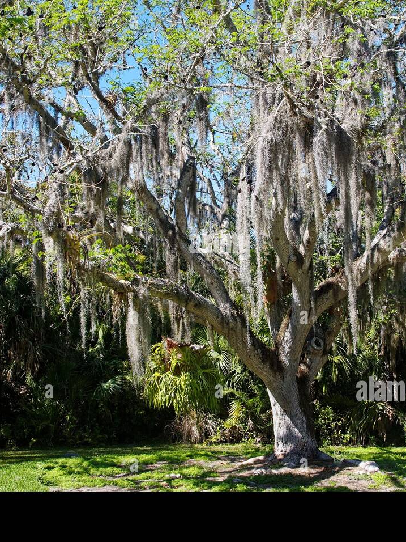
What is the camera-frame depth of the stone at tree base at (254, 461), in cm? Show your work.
Edges: (240, 464), (267, 458)
Real span across the view ≈ 40.4 cm
Span in the image = sqrt((267 - 240)^2 + (464 - 458)^2) = 28 px
Focal length ≈ 660 px
Distance from the camera = focal length * real span / span in the image = 660 * 40.4 / 28 = 952.3 cm
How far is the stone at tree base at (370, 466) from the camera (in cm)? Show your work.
Edges: (358, 466), (379, 466)
Real span across the view ≈ 28.4 cm
Span in the image = 379 - 358 = 21 px
Distance from the camera = focal length * real span / span in the image = 660 * 28.4 / 21 = 892.6 cm
